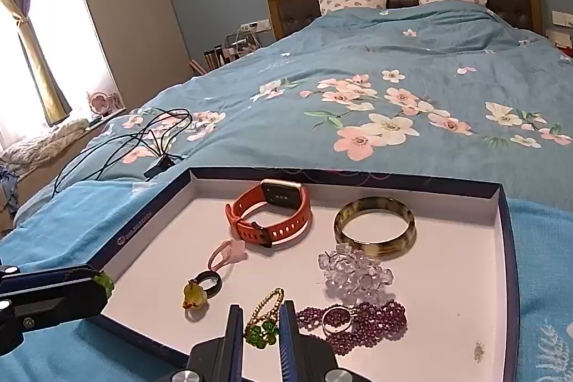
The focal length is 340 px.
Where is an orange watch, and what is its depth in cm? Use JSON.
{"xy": [282, 194], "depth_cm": 29.0}
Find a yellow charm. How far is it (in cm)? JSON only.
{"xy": [193, 293], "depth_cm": 22.9}
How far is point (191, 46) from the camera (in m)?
2.626
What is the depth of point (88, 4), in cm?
180.3
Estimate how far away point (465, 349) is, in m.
0.154
